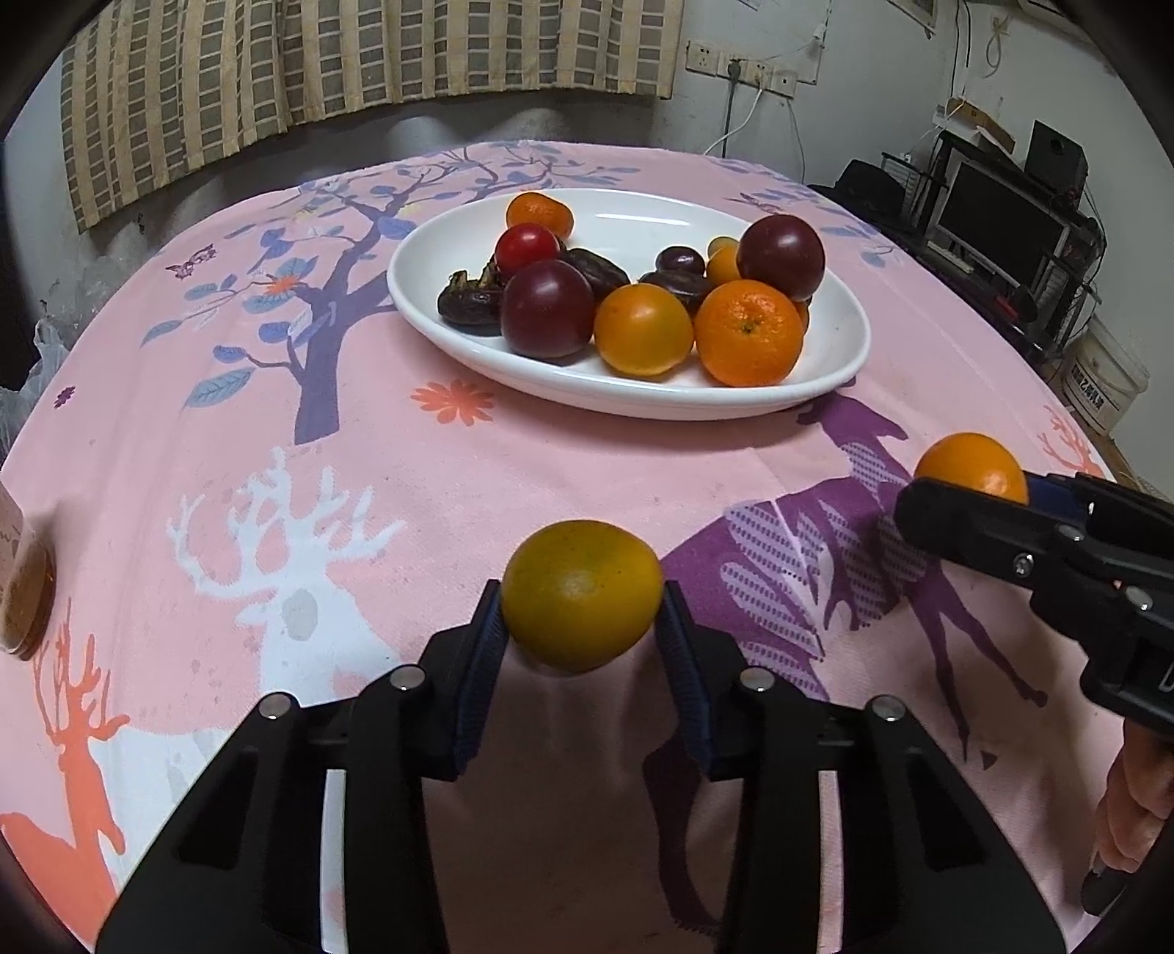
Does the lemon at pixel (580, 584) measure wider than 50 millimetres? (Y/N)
N.

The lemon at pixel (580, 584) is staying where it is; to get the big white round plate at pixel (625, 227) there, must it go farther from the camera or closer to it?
Closer.

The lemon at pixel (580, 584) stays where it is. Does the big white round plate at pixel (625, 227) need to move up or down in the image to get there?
Down.

